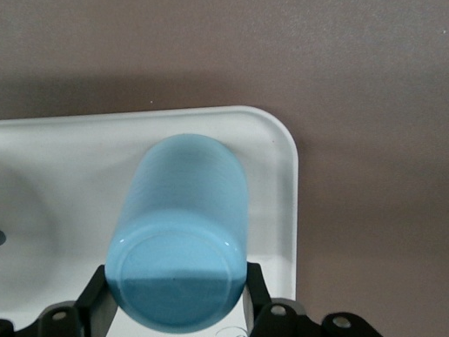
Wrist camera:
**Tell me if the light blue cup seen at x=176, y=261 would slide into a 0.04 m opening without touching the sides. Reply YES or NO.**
NO.

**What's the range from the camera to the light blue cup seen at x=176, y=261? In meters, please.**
0.130 m.

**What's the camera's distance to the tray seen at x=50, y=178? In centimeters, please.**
21.0 cm.

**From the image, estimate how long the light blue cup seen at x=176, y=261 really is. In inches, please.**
4.0 in.

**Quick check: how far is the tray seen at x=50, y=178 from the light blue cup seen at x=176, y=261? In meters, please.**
0.119 m.

